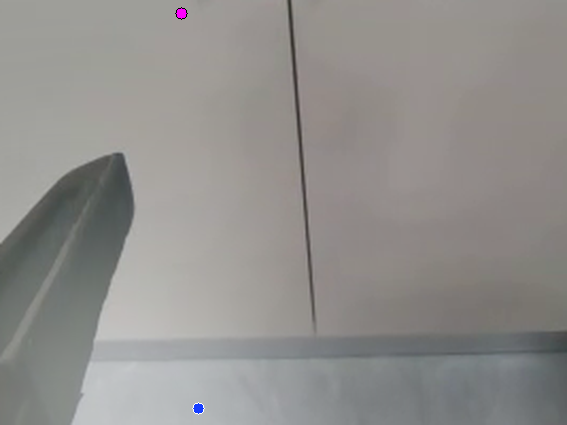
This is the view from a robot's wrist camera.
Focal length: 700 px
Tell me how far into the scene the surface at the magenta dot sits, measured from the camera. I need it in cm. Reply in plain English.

The camera sees the surface at the magenta dot at a depth of 48.3 centimeters.

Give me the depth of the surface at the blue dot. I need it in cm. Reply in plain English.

The surface at the blue dot sits 77.8 centimeters from the camera.

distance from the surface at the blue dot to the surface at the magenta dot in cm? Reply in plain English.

Taking depth into account, the surface at the blue dot and the surface at the magenta dot are 46.8 centimeters apart.

